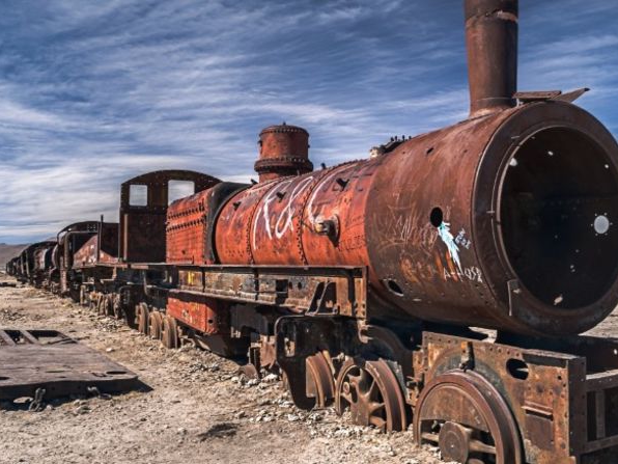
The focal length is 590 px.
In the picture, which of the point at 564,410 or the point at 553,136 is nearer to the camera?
the point at 564,410

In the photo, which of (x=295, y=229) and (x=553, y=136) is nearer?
(x=553, y=136)

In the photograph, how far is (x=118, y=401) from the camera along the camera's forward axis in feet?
25.0

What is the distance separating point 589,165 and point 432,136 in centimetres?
134

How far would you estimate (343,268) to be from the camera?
19.8 ft

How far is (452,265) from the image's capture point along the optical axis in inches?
184

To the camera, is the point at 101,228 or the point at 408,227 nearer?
the point at 408,227

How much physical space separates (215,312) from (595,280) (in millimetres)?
5783

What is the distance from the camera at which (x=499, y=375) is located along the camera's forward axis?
4578 mm

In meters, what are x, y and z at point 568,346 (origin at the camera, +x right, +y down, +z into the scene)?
(2.26, 0.99, 5.27)

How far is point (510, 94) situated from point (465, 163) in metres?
1.38

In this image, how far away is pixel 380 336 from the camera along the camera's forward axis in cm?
589

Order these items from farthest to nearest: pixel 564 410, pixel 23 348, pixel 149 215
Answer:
pixel 149 215 > pixel 23 348 > pixel 564 410

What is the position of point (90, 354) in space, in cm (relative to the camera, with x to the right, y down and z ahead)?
(-379, 212, 1005)

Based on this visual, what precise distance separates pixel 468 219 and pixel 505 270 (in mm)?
457

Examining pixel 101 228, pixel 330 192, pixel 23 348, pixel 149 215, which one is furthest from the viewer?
pixel 101 228

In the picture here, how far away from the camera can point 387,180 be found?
555 centimetres

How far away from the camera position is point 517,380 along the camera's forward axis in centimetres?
439

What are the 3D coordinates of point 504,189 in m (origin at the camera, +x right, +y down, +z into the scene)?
(1.75, -0.38, 5.39)

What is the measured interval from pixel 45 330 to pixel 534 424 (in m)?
11.2

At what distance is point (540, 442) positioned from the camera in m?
4.22

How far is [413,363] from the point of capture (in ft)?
18.3

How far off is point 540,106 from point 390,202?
145 centimetres
